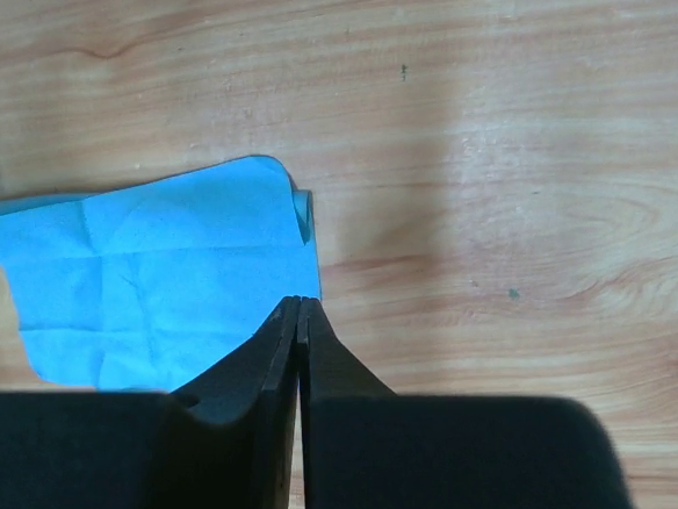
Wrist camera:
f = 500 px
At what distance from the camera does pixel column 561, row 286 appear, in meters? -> 0.168
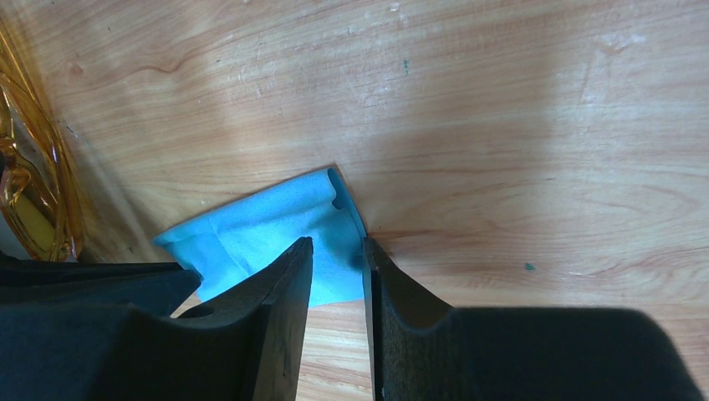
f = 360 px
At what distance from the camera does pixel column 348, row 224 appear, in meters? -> 0.148
